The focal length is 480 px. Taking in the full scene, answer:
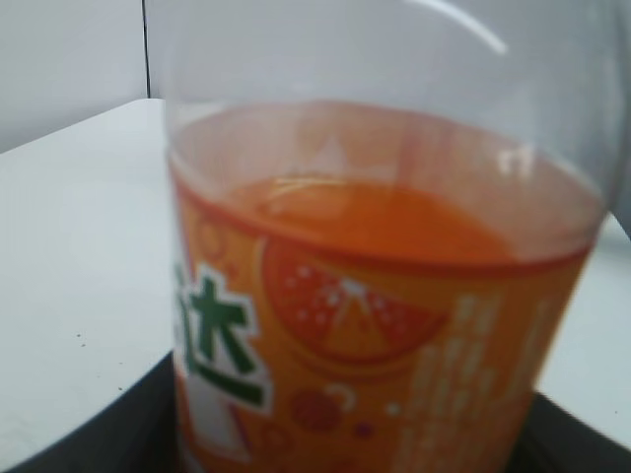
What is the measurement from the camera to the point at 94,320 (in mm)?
254

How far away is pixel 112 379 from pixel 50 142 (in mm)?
343

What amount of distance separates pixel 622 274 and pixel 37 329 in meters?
0.383

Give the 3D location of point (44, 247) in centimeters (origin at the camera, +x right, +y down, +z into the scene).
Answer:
(-17.1, 1.7, 30.9)

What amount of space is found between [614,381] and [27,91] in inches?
22.16

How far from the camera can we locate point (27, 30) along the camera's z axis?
1.610 feet

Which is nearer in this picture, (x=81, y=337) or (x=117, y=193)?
(x=81, y=337)

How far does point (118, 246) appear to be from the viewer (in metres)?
0.319

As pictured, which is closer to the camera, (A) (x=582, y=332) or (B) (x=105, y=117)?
(A) (x=582, y=332)

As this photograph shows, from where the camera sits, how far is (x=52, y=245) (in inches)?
12.30

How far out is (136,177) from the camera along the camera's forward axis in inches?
16.79

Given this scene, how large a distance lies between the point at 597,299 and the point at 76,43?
1.894 feet

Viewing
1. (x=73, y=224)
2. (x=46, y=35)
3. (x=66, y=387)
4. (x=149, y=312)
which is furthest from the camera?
(x=46, y=35)

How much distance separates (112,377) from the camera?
22.1cm

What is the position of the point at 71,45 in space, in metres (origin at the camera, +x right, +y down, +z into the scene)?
(-0.276, -0.198, 0.554)

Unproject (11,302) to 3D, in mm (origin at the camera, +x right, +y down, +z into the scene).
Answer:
(-162, 43, 261)

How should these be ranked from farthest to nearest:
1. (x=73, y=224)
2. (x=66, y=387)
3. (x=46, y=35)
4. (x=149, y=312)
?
(x=46, y=35), (x=73, y=224), (x=149, y=312), (x=66, y=387)

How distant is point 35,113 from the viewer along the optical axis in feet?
1.712

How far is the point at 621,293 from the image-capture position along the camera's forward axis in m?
0.339

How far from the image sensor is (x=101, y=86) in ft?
2.017

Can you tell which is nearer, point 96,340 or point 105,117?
point 96,340

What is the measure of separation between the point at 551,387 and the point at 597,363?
4.2 cm

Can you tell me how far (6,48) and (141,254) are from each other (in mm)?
308
